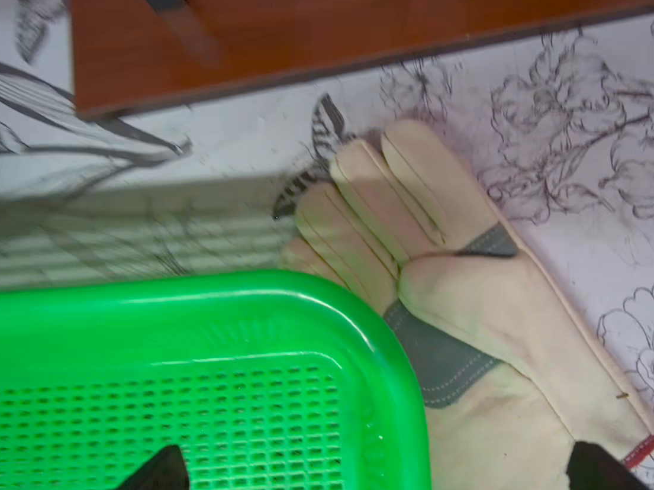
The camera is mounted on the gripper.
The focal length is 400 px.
Input: Would an arrow drawn from the gripper pointing away from the beige work glove at <485, 324> aim to the right or left?
1) left
2) right
Output: 1
Input: If you push the beige work glove at <485, 324> toward the centre of the photo, on which side of it are you, right or left?
1) left
2) right
Output: 2
